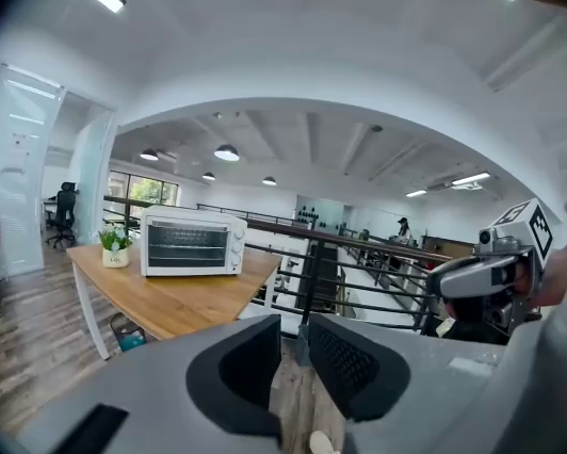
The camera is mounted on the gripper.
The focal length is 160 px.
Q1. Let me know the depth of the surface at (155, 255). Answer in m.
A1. approximately 0.557 m

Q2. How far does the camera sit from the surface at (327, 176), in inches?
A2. approximately 233.8 in

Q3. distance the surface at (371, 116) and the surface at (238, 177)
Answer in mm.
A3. approximately 5866 mm

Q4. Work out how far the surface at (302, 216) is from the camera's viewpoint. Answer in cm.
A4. approximately 668.6 cm

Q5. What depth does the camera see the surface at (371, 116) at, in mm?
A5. approximately 1269 mm

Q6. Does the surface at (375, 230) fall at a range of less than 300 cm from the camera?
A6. no

